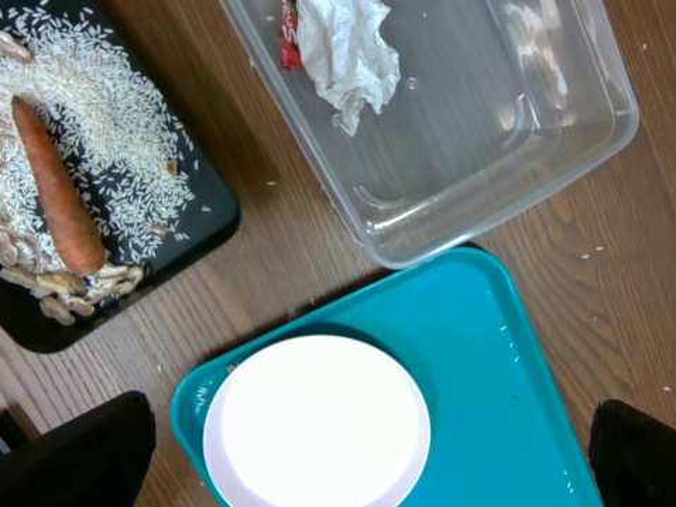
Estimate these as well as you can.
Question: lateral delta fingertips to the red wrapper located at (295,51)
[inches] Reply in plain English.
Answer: Taken left-right from the claw, the red wrapper located at (295,51) is located 2.1 inches left.

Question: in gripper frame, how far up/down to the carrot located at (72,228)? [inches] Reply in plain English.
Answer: The up/down move of the end effector in its own frame that lines it up with the carrot located at (72,228) is 1.9 inches down.

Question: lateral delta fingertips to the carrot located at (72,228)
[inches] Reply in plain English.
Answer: Taken left-right from the claw, the carrot located at (72,228) is located 8.2 inches left.

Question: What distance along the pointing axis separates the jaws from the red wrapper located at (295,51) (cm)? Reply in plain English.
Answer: Measured along the approach axis, the fingertips are short of the red wrapper located at (295,51) by 27.3 centimetres.

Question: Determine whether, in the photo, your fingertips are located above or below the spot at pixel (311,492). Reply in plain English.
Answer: The fingertips appear above the spot at pixel (311,492) in the photo.

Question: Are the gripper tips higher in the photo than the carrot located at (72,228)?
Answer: No.

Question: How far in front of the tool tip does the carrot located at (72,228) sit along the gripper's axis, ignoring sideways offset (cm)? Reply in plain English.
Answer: The carrot located at (72,228) lies ahead of the gripper tips, along the gripper axis, by 21.7 centimetres.

